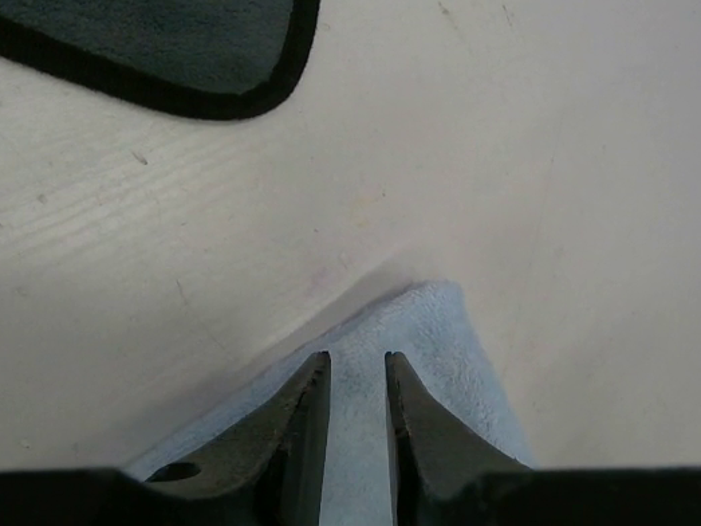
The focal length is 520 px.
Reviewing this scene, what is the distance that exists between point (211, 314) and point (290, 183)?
56 millimetres

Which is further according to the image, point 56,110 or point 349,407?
point 349,407

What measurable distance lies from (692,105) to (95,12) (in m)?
0.377

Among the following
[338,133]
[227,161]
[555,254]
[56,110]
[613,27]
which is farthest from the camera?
[613,27]

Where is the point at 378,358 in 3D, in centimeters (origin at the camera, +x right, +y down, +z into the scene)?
(1.1, 3.8, 20.6)

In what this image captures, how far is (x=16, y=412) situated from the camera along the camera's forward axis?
0.497 feet

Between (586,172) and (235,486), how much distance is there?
0.924 ft

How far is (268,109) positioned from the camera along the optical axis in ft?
0.629

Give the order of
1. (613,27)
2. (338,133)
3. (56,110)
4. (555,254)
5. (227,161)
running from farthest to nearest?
(613,27), (555,254), (338,133), (227,161), (56,110)

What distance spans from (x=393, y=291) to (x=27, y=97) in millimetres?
140

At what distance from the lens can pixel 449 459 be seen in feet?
0.244

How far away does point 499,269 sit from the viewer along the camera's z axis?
9.85 inches

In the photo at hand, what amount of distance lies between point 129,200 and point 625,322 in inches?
10.86

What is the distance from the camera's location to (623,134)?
310mm

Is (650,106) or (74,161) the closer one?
(74,161)

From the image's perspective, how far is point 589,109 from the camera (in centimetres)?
29.2

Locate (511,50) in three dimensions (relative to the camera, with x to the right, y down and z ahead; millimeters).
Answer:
(82, -108, 261)

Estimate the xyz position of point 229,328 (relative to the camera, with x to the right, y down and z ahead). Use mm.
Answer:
(-41, 22, 183)

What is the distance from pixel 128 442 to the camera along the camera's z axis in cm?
16.5

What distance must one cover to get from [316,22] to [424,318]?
12.4 centimetres

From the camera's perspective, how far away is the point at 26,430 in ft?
0.500

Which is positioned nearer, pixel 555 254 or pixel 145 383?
pixel 145 383

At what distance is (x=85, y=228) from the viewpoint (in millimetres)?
162
